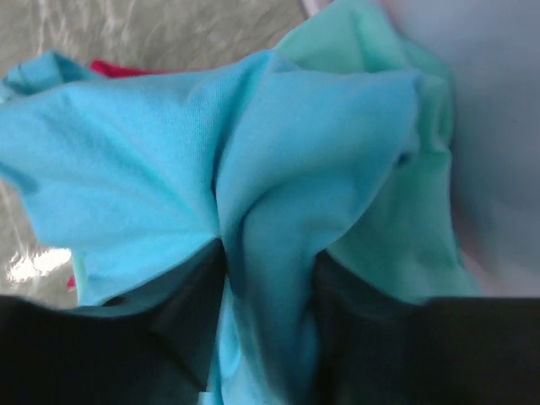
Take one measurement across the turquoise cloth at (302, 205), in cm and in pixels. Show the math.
Actual size ≈ 18.8 cm
Edges: (70, 247), (447, 180)
Size in the image = √((447 − 70)² + (247 − 180)²) = 383 px
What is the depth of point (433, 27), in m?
0.145
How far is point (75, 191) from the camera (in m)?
0.154
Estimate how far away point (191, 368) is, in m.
0.092
